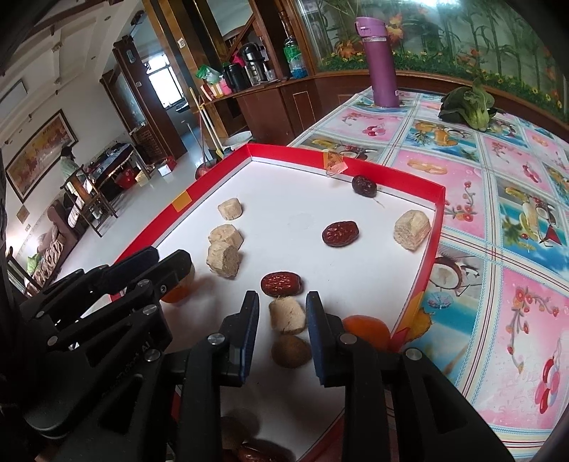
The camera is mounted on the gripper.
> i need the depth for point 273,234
About 0.199 m.
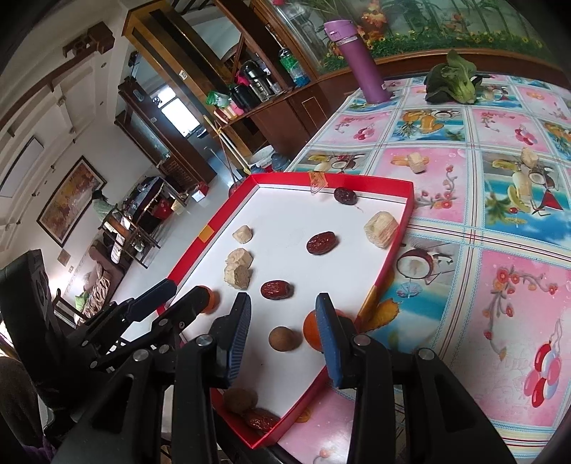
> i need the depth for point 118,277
About 3.225 m.
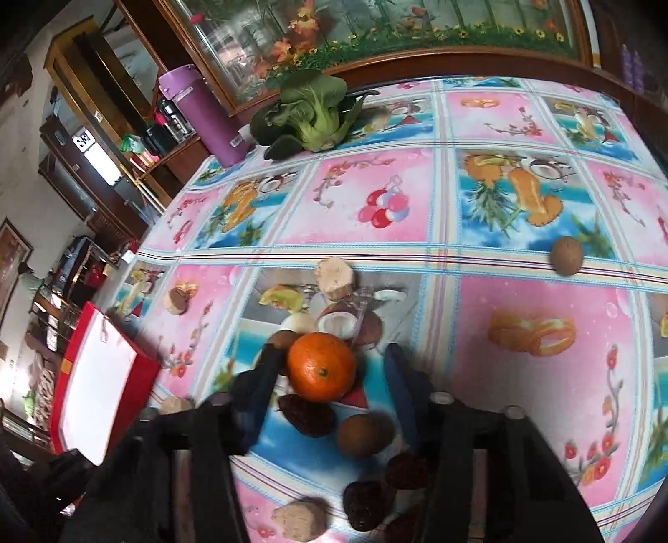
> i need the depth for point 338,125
About 0.265 m.
